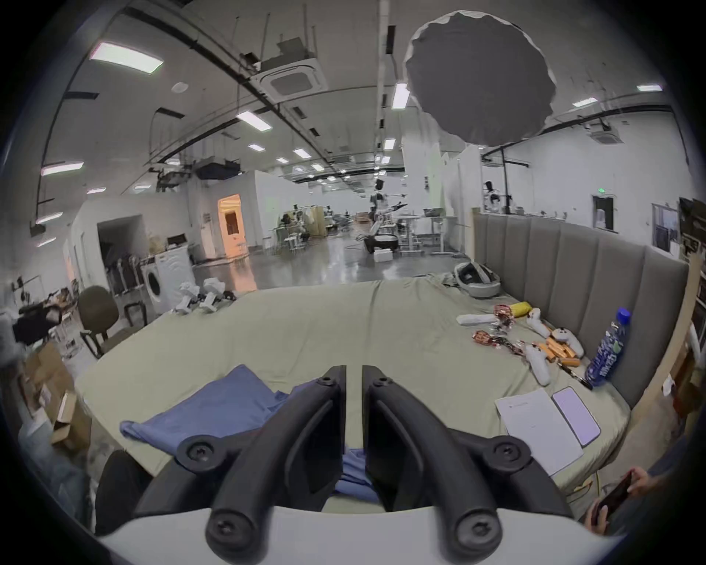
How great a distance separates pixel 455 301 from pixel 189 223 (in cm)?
879.0

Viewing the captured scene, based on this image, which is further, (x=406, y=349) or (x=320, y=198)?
(x=320, y=198)

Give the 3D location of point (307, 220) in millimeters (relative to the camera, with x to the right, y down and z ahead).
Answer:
(-1689, -2281, 7357)

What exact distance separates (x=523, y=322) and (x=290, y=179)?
8.519 meters

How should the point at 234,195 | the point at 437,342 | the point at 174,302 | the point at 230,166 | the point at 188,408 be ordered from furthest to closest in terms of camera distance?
the point at 234,195, the point at 230,166, the point at 174,302, the point at 437,342, the point at 188,408

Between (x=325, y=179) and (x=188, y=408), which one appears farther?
(x=325, y=179)

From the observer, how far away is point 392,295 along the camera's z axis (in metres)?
0.965

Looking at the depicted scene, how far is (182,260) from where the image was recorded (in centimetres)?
226.6

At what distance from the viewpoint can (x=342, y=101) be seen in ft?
17.118

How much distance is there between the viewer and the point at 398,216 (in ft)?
13.280

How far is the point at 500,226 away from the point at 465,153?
2611 mm

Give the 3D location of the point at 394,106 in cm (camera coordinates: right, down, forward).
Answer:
(97.4, -413.0, 370.6)

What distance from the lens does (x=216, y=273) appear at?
462.8 cm

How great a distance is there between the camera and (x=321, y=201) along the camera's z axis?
7.510 m

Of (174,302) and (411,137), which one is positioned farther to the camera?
(411,137)

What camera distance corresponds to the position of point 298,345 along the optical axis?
65.3 centimetres

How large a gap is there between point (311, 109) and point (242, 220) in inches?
185.62

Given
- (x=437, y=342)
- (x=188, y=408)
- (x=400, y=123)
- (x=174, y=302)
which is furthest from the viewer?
(x=400, y=123)

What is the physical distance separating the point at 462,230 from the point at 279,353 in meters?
3.661

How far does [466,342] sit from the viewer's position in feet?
1.836

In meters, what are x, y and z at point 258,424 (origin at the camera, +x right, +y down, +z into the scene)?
(-0.199, 0.298, 0.346)

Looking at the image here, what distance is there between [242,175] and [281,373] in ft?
26.554

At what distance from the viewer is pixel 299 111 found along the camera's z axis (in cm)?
564.9
